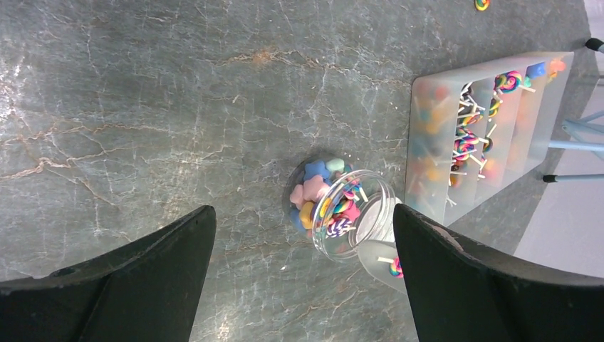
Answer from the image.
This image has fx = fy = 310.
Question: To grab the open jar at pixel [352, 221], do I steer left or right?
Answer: right

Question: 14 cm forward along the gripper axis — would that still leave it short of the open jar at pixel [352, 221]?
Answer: no

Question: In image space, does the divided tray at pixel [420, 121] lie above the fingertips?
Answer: yes

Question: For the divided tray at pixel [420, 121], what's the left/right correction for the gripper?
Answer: right 13.0 cm

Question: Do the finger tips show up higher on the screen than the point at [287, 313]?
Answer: yes

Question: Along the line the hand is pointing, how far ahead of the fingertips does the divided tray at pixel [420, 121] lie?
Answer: 18.0 cm

